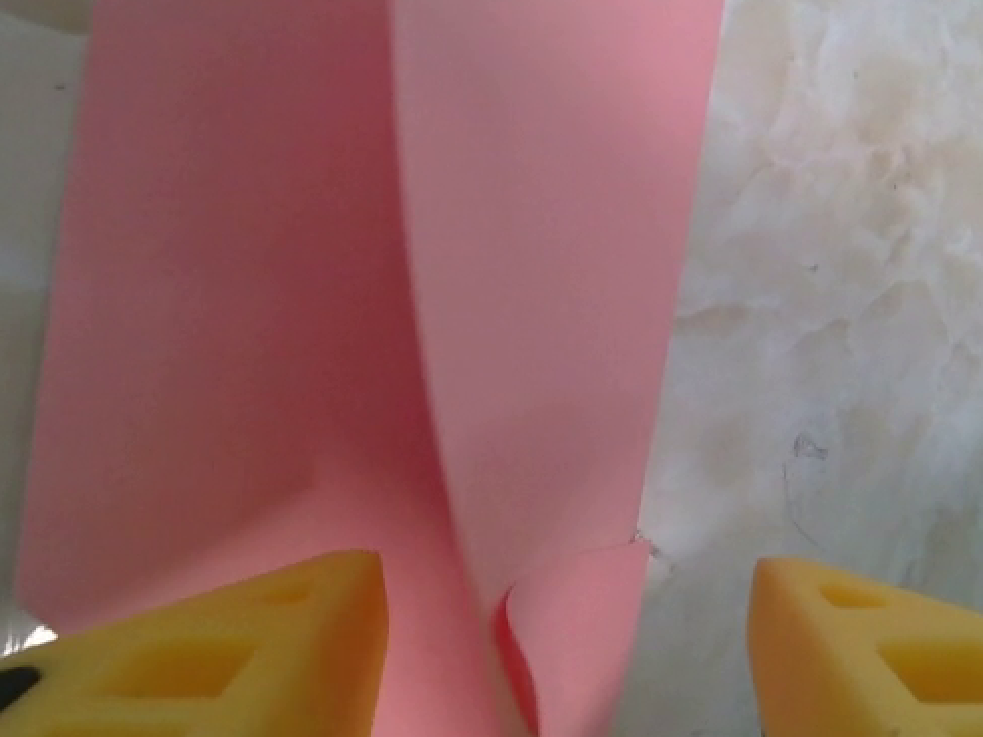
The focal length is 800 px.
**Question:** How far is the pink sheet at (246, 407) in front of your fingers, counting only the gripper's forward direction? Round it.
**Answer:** 2 centimetres

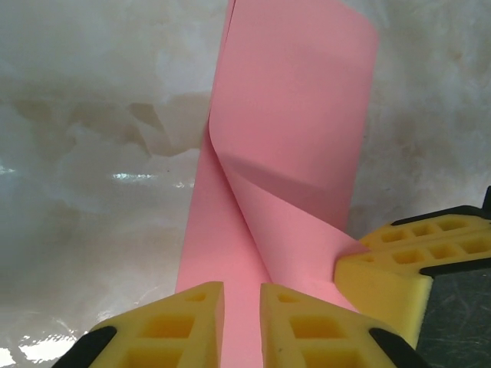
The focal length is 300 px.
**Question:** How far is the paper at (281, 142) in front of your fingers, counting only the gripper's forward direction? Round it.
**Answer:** 8 centimetres

